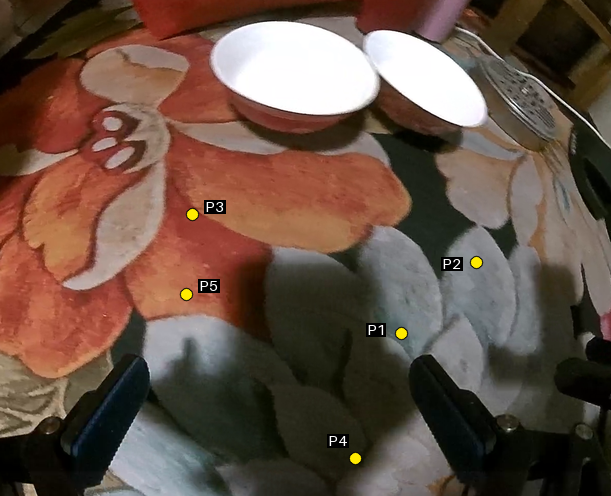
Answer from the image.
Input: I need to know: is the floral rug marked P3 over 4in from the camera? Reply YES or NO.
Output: YES
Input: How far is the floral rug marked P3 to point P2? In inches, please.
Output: 8.1in
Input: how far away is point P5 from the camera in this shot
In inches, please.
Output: 6.4in
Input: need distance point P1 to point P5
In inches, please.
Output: 5.1in
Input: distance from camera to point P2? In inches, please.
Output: 8.6in
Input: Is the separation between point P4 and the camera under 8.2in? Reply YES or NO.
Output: YES
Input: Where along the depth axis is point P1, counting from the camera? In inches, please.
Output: 7.3in
